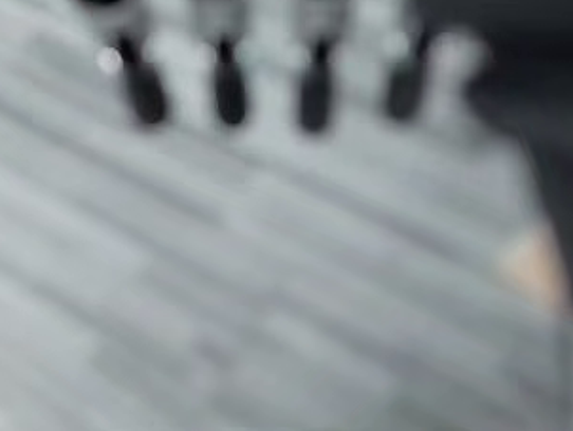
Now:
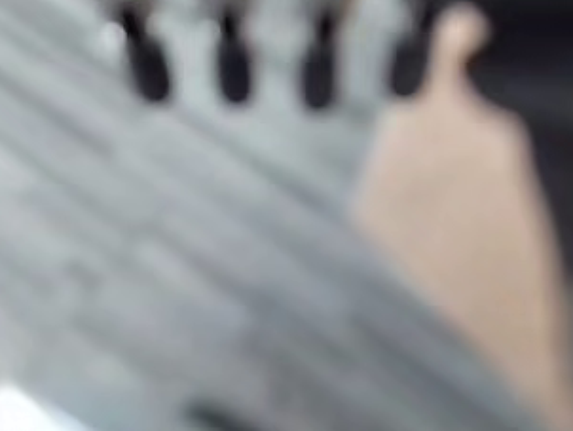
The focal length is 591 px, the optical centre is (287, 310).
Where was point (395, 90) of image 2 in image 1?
on the gripper
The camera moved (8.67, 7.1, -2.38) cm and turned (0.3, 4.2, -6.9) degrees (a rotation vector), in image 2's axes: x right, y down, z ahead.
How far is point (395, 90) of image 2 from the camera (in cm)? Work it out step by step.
Match in image 1: it moves with the camera, so can't triangulate
Depth by eye ≈ 12.5 cm
